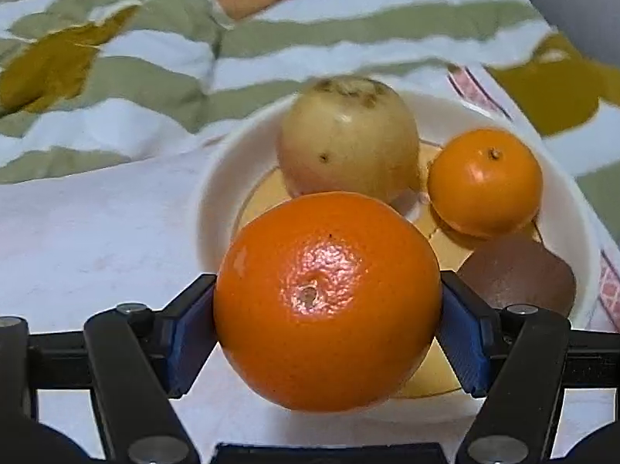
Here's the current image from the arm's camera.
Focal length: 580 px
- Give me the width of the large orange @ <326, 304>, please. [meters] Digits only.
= 0.053
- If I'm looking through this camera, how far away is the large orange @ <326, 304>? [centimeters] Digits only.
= 12.1
